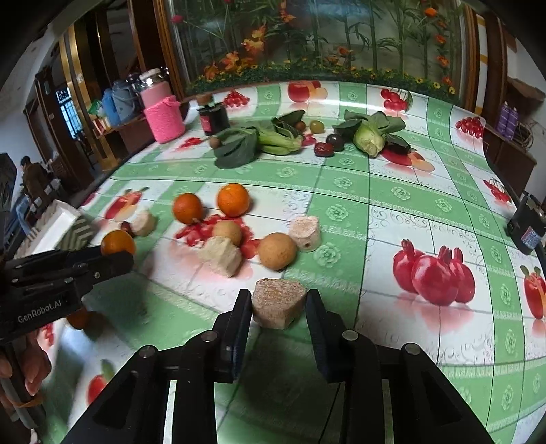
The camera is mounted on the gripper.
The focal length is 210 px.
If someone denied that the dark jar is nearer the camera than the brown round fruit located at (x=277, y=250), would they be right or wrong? right
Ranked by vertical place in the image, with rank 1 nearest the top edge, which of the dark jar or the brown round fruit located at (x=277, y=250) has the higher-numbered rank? the brown round fruit
